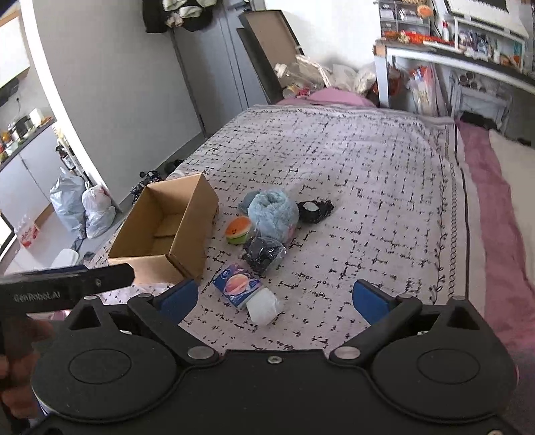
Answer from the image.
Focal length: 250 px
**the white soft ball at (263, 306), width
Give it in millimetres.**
46 millimetres.

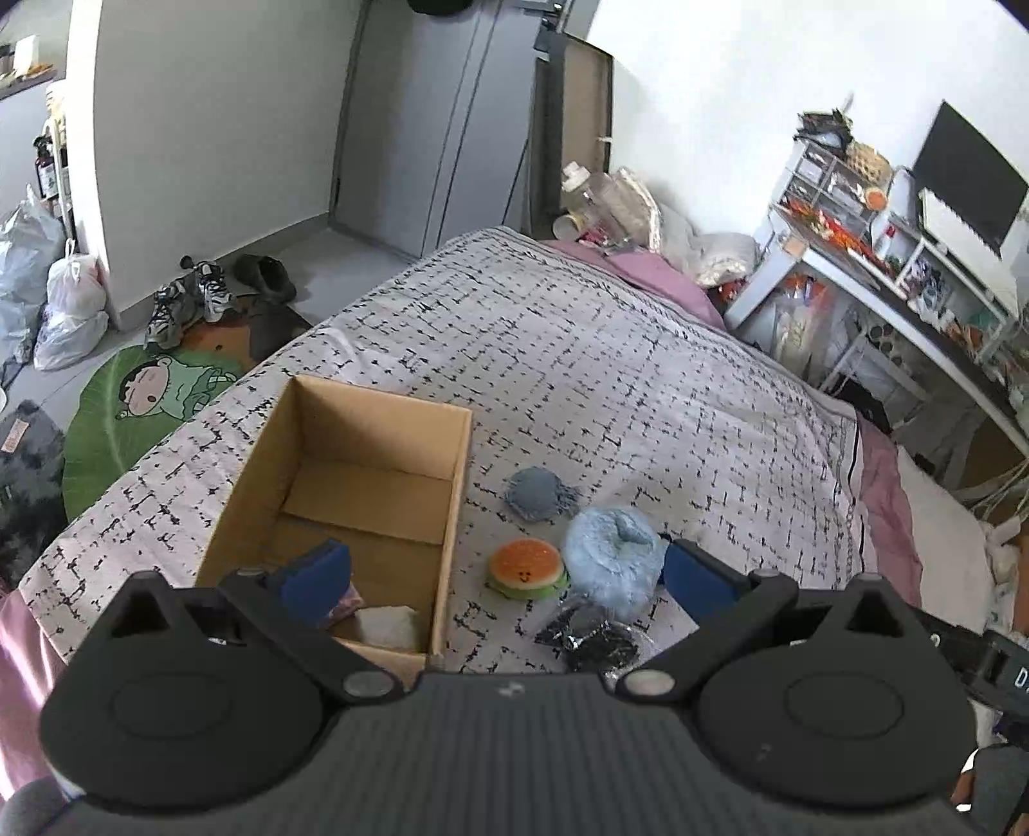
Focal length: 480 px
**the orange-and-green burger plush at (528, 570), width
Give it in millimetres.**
59 millimetres.

